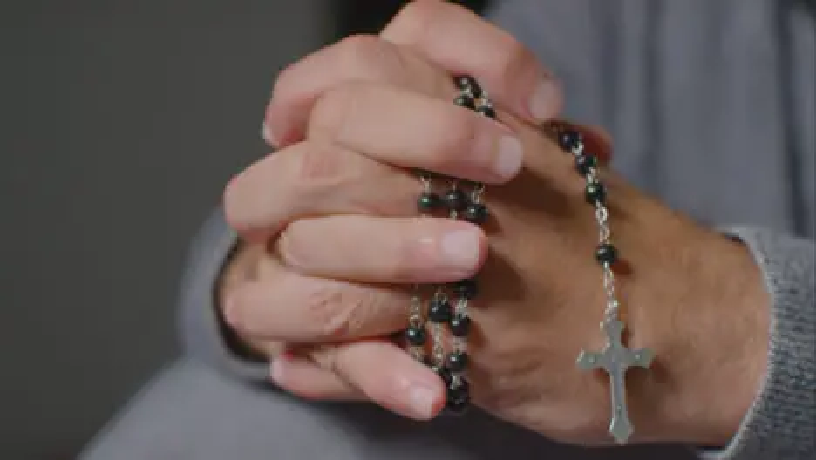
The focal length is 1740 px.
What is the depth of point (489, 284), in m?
0.48
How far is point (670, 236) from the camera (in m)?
0.52
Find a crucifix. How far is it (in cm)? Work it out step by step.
Position in the image: (616, 373)
Endpoints: (612, 319), (623, 443)
Size in pixels = sqrt((623 - 612)^2 + (443 - 319)^2) = 124 px
True size: about 3.5 cm
Depth = focal length * true size / size in pixels = 1740 * 3.5 / 124 = 49.1 cm
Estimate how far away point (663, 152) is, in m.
0.66
